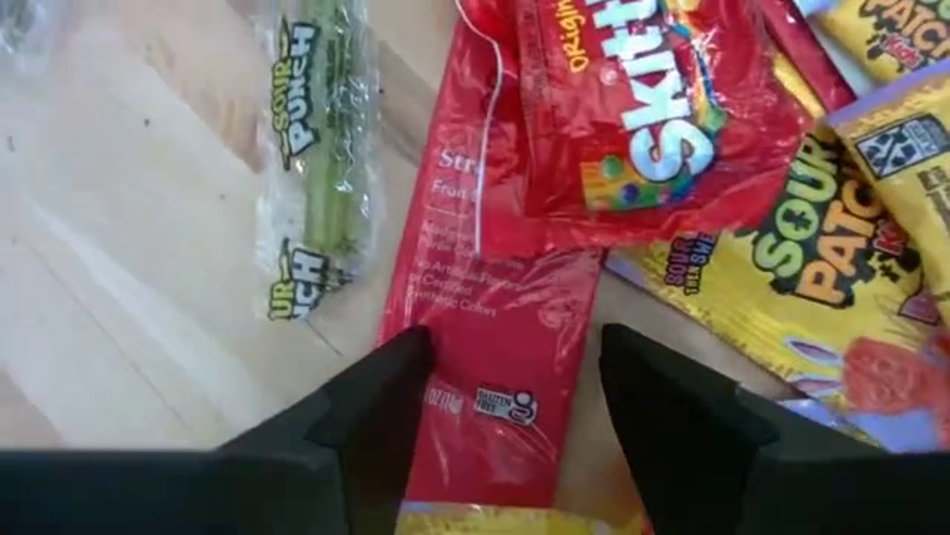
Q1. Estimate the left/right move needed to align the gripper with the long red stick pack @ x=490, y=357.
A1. Looks like 0.7 cm to the left.

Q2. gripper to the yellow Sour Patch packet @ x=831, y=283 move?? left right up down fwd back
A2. 5.8 cm to the right, 2.1 cm up and 1.1 cm back in the gripper frame.

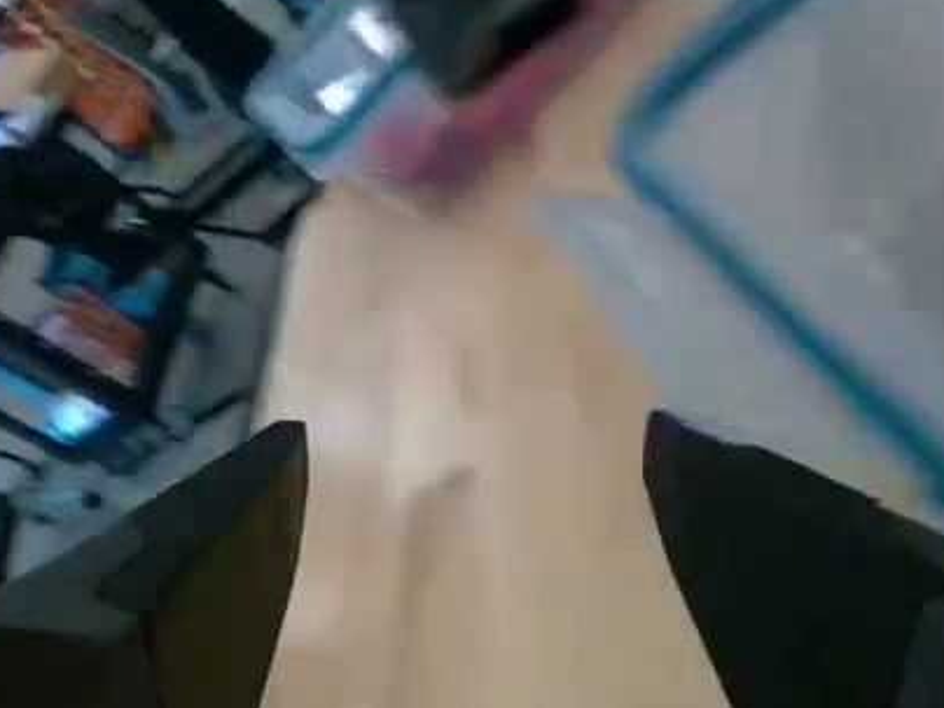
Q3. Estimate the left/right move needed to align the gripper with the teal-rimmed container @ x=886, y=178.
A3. Looks like 12.9 cm to the right.

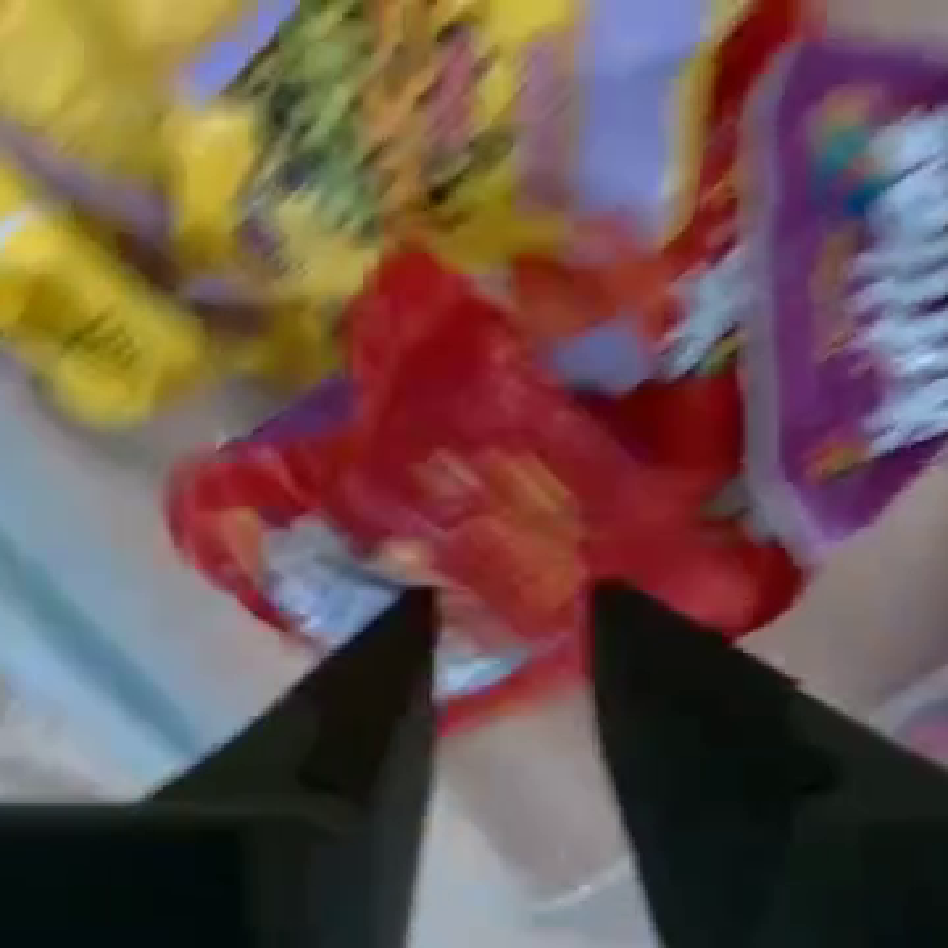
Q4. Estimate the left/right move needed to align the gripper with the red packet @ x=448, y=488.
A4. Looks like 1.0 cm to the left.

